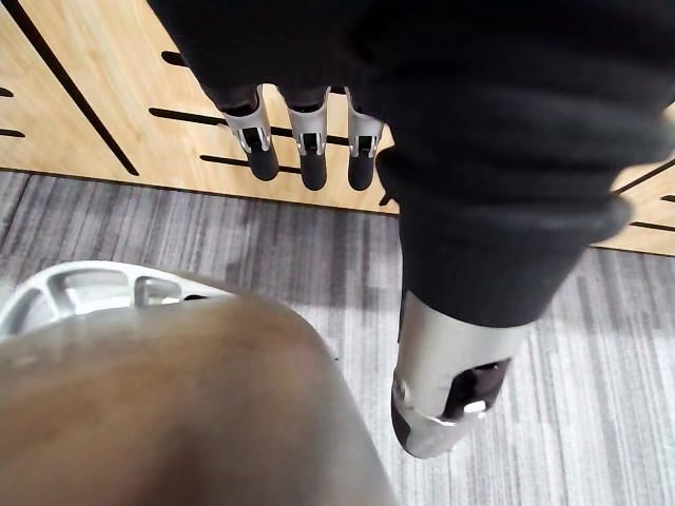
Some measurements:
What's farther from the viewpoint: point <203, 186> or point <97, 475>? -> point <203, 186>
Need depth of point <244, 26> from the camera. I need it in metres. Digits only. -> 0.065
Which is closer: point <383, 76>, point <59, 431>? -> point <383, 76>
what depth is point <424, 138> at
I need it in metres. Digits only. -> 0.061
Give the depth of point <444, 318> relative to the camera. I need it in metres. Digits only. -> 0.077
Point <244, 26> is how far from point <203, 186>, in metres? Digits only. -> 0.575
